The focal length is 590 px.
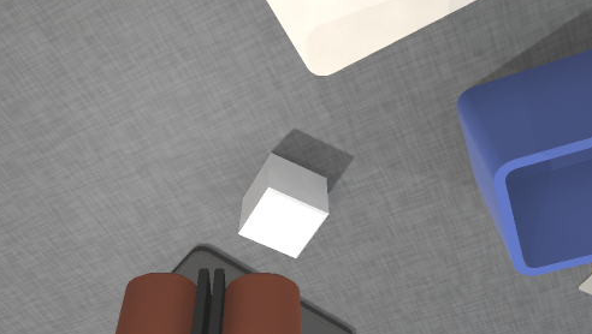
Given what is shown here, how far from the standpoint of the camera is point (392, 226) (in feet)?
1.279

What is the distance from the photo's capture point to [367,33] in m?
0.316

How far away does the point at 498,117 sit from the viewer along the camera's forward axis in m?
0.302

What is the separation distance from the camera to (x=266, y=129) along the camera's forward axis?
34.9 centimetres

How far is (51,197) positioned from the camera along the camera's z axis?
1.240ft

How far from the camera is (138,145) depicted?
356 mm

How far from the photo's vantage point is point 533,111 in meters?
0.296

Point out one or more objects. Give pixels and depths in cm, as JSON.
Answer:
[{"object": "block", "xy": [284, 206], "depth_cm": 33.2}]

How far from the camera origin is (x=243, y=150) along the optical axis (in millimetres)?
358
